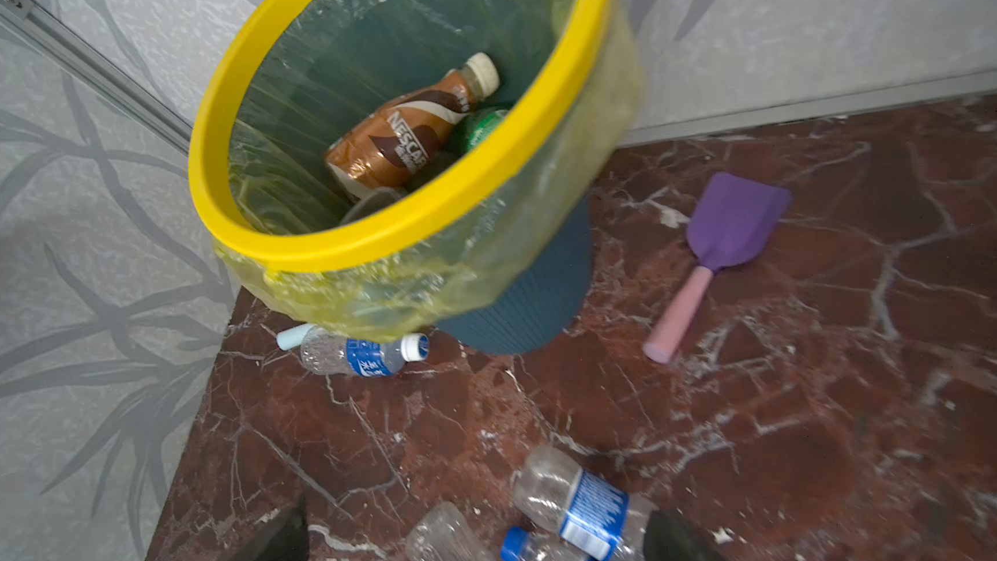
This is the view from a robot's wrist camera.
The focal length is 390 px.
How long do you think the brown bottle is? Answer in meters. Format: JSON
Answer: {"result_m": 0.165}
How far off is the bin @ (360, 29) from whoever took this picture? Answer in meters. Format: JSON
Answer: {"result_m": 0.325}
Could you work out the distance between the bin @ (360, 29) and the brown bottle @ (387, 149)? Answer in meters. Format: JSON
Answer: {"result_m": 0.096}
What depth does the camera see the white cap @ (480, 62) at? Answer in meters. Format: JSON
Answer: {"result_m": 0.342}
